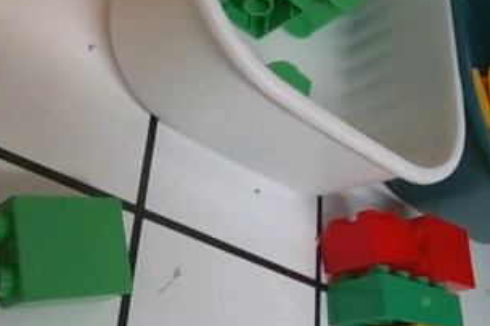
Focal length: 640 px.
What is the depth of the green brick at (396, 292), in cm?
27.1
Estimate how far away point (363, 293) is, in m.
0.275
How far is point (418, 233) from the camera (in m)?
0.306
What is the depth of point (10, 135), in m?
0.207
